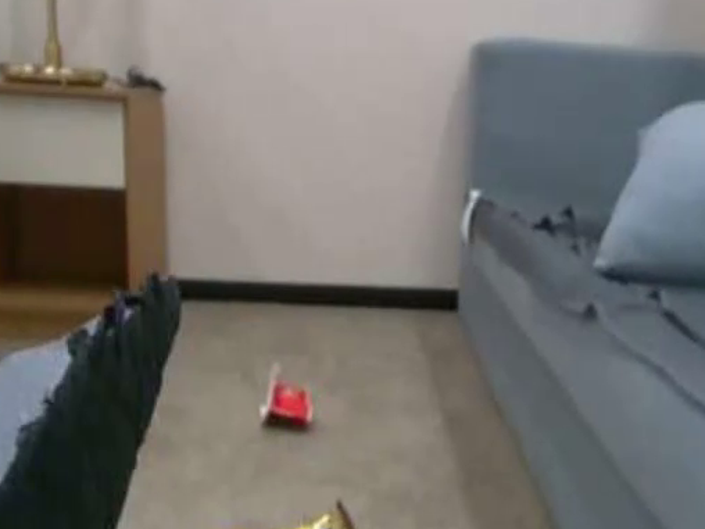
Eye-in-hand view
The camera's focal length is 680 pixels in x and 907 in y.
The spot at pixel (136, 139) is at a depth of 161.7 centimeters.
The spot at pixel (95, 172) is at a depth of 154.4 centimeters.
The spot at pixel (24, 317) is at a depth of 158.0 centimeters.
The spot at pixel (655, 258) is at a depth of 83.0 centimeters.
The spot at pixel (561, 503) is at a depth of 94.7 centimeters.
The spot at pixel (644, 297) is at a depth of 77.7 centimeters.
